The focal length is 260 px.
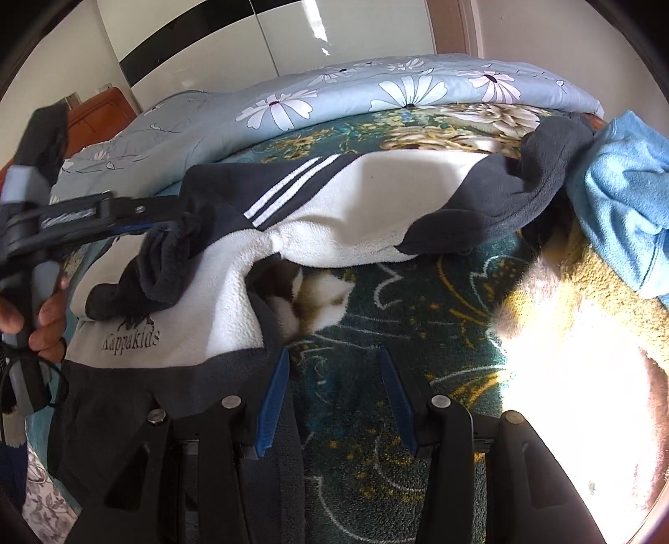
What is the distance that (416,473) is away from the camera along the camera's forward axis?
10.2cm

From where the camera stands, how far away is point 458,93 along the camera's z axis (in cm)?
35.0

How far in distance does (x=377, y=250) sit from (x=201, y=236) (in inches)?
7.04

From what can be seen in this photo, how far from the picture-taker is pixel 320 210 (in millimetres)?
222

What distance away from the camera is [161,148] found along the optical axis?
0.62 meters

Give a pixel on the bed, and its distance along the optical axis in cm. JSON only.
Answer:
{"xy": [418, 318], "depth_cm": 15.5}

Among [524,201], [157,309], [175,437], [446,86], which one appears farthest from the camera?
[446,86]

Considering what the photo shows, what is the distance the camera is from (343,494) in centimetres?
10.5

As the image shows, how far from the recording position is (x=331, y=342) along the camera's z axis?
163mm

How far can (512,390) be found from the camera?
0.363 feet

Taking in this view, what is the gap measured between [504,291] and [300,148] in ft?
1.19

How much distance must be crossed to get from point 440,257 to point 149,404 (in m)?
0.25

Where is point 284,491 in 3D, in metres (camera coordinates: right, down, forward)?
(-0.026, 0.111, 0.105)

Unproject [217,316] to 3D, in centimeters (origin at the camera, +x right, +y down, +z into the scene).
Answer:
(-7.3, 1.8, 14.9)

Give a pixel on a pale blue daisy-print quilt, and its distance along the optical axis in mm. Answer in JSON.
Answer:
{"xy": [335, 101], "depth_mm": 388}

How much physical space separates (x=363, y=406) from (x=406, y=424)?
2.44 inches

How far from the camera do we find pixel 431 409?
7.2cm

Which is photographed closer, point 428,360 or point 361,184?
point 428,360

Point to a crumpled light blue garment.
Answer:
(623, 201)

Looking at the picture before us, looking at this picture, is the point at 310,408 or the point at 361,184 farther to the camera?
the point at 361,184
